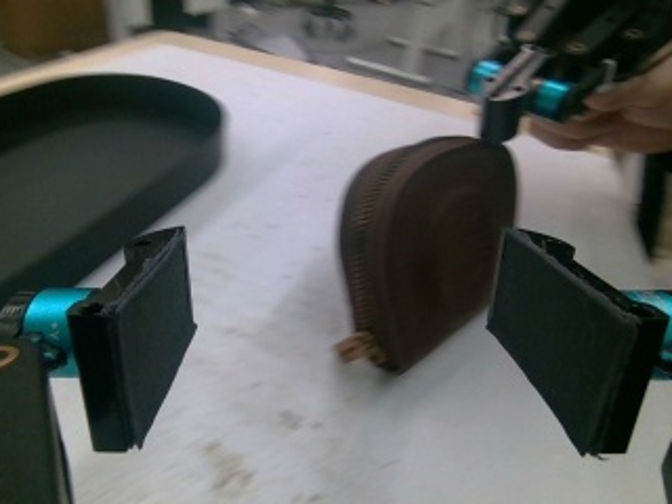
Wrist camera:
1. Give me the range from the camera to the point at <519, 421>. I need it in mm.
198 mm
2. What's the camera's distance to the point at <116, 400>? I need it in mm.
69 mm
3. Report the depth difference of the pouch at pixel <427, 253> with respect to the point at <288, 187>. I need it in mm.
-122 mm
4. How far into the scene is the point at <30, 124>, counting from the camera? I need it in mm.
319 mm
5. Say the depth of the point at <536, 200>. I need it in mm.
358 mm
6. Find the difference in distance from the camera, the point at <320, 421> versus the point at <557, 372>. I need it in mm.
94 mm
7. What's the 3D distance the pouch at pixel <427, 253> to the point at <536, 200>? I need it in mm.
205 mm
